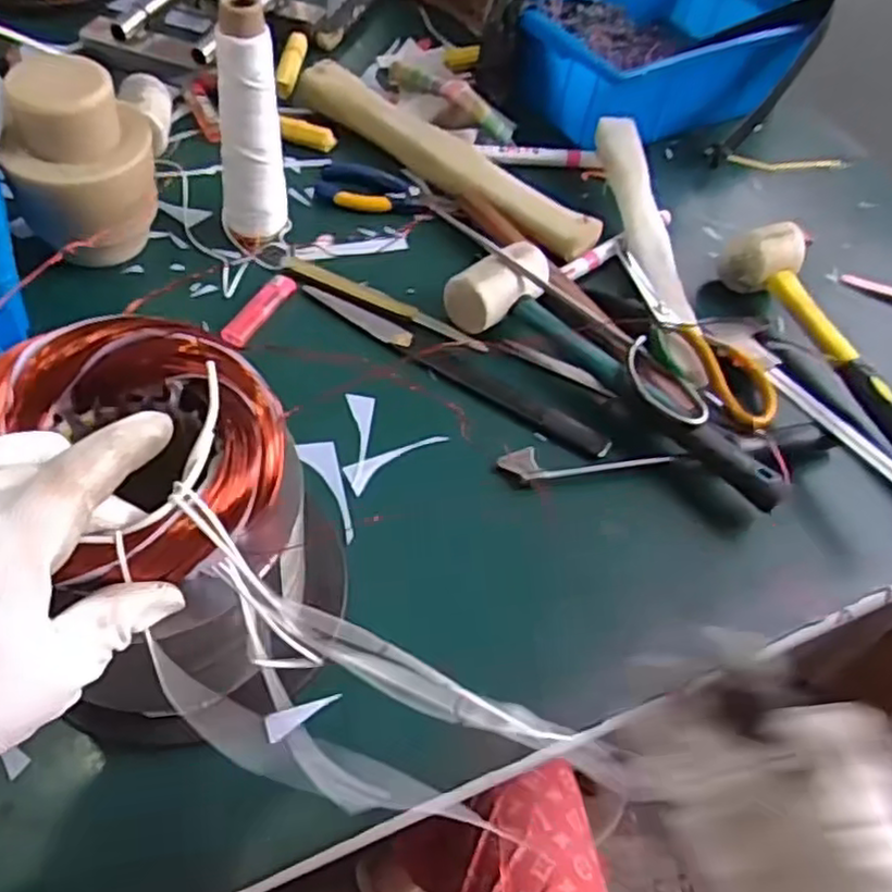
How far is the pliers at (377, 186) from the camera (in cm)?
66.6
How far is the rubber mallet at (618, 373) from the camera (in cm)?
55.1
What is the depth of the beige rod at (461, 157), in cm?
68.3
